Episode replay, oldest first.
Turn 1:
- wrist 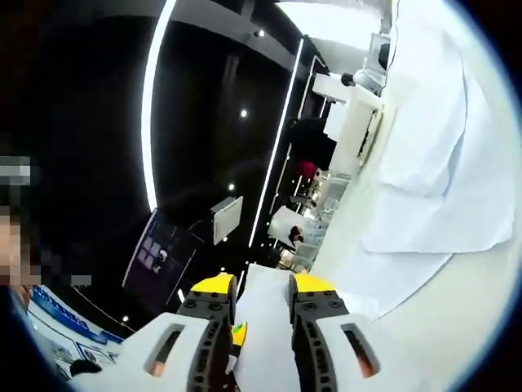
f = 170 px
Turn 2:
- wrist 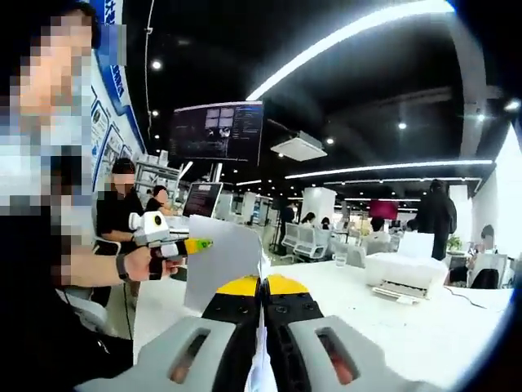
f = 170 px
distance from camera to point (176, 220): 0.82 m.
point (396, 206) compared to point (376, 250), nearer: Point (376, 250).
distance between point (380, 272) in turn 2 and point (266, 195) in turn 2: 4.79 m.
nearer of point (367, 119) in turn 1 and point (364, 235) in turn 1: Point (364, 235) in turn 1.
